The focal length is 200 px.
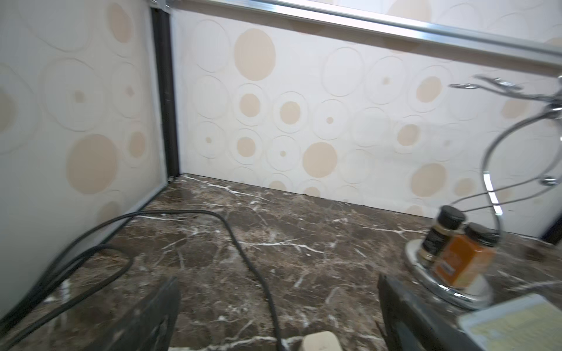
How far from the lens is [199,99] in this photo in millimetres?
538

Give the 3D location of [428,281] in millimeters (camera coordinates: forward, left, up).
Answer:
(366, -279, -186)

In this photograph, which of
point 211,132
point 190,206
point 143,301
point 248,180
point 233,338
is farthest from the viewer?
point 248,180

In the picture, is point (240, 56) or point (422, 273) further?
point (240, 56)

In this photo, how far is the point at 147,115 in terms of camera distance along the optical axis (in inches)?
19.15

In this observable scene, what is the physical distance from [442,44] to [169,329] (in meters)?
0.628

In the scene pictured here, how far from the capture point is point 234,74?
51.0cm

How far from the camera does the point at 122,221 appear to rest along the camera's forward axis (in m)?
0.387

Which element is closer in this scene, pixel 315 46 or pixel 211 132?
pixel 315 46

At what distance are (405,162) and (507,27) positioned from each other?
0.336m

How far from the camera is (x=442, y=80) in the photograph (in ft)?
1.611

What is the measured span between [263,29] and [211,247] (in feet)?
1.537

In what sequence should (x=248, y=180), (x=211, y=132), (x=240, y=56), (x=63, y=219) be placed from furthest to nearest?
(x=248, y=180) → (x=211, y=132) → (x=240, y=56) → (x=63, y=219)

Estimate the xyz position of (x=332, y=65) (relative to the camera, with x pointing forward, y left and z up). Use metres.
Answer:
(0.490, -0.133, 0.256)

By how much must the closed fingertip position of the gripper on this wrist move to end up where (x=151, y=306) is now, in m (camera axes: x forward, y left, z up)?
(-0.021, 0.048, 0.004)

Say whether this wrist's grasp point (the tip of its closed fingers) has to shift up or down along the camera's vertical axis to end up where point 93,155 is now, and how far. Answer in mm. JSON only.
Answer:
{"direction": "up", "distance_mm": 84}

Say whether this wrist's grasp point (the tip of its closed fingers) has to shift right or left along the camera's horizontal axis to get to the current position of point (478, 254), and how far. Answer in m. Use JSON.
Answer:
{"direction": "right", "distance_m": 0.318}

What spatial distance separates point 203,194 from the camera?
511 millimetres

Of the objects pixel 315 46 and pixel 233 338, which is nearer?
pixel 233 338

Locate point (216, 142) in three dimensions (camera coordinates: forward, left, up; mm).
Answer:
(584, 185, 90)

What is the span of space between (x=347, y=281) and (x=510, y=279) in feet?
1.264

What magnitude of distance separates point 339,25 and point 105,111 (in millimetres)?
501

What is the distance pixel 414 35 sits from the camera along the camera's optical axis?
0.425 m

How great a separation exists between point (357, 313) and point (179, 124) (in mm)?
592

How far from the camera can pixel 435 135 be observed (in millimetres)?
547

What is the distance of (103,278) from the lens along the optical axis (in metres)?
0.288

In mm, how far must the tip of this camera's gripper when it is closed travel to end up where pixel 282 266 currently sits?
285
